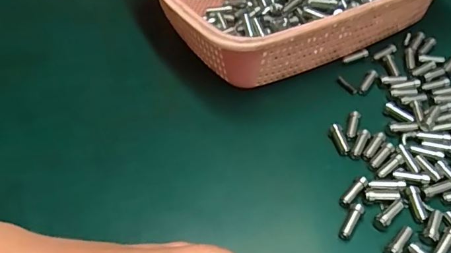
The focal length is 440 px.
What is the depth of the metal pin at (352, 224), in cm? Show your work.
Opposite edges: (360, 203), (341, 239)
Physical size ≈ 2.9 cm
Size in pixels = √((360 − 341)² + (239 − 203)²) = 41 px
Distance = focal length × physical size / size in pixels = 440 × 2.9 / 41 = 31.1 cm
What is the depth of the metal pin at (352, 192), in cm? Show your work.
Opposite edges: (365, 177), (340, 205)
Physical size ≈ 2.8 cm
Size in pixels = √((365 − 340)² + (205 − 177)²) = 38 px
Distance = focal length × physical size / size in pixels = 440 × 2.8 / 38 = 32.4 cm
